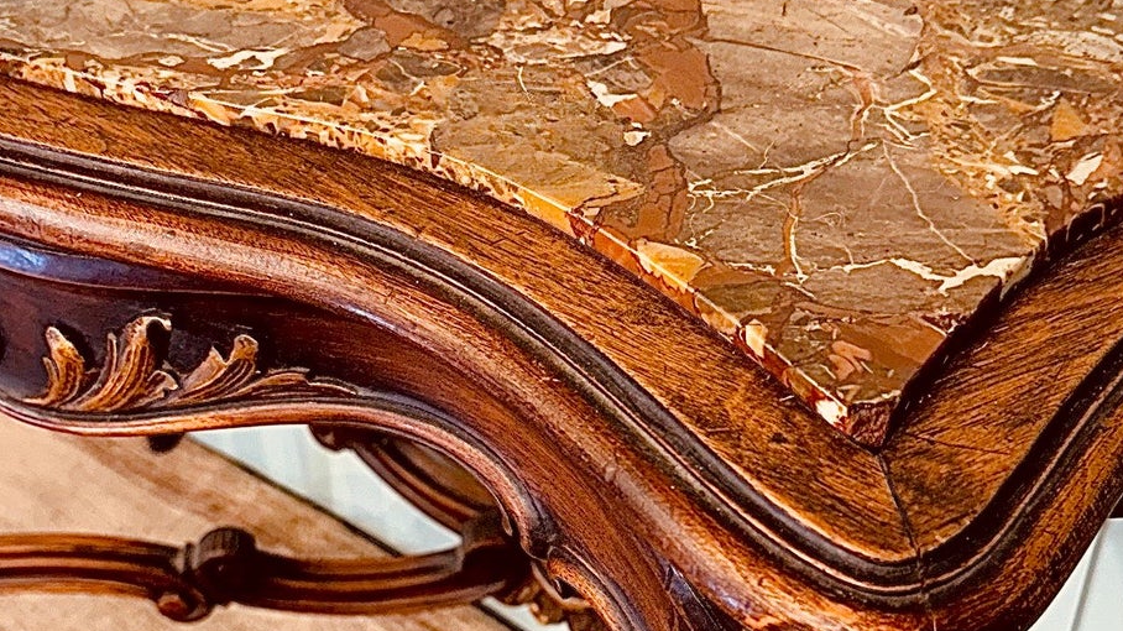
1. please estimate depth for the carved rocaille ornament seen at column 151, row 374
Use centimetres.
Somewhere near 102.1 cm.
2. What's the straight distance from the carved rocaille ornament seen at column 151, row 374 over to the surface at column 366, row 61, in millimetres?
Best guess: 162 mm.
